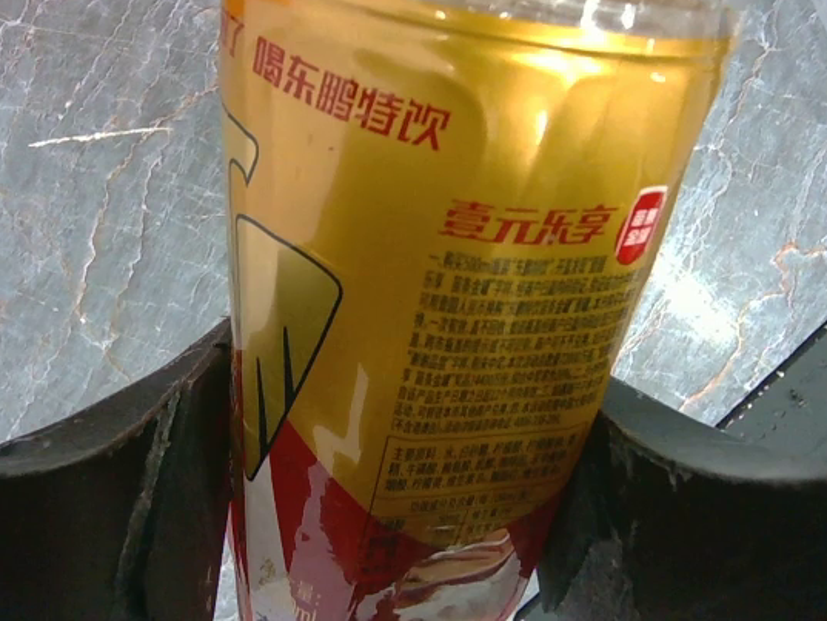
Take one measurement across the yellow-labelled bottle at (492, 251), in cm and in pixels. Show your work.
Real span: about 5.4 cm
Edges: (231, 251), (656, 251)
Span in pixels = 656 - 231 = 425 px
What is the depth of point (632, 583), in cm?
7.0
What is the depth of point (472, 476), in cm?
8.3
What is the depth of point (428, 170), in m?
0.06
